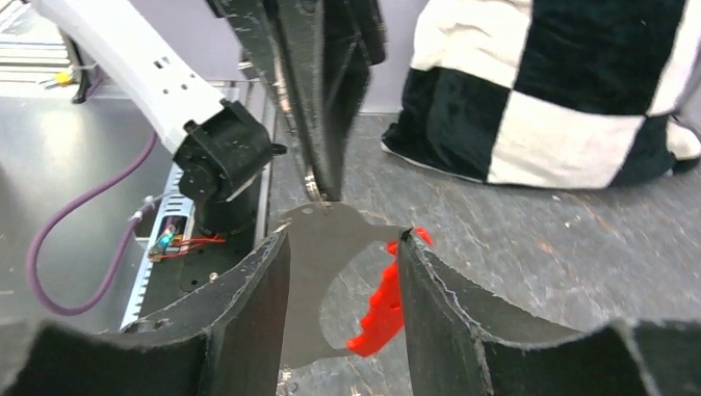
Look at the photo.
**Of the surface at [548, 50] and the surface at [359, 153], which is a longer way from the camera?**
the surface at [359, 153]

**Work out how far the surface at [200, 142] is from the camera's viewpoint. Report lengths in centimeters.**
40.2 centimeters

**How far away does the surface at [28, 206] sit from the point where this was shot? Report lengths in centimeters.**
52.2 centimeters

